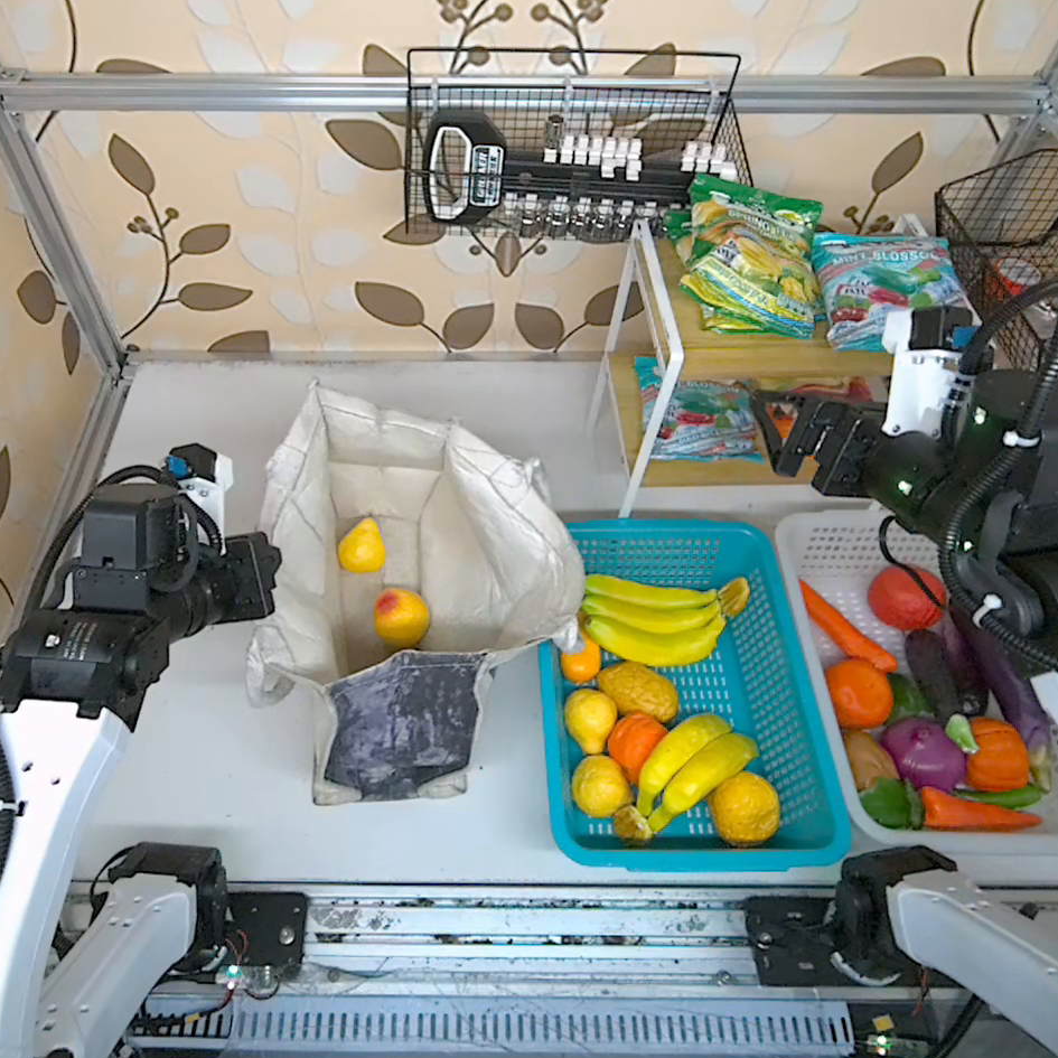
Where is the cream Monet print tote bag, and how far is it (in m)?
(486, 536), 0.847 m
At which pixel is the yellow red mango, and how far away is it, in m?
(402, 617), 0.906 m
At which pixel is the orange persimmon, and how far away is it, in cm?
(634, 738), 81.4 cm
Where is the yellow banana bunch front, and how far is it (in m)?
(693, 758), 0.786 m
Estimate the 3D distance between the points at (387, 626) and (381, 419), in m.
0.241
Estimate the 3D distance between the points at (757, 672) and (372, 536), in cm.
45.2
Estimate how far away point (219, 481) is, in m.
0.680
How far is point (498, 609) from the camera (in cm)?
89.0
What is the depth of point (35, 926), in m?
0.423
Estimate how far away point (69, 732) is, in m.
0.471
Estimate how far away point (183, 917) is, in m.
0.629
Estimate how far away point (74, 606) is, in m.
0.548
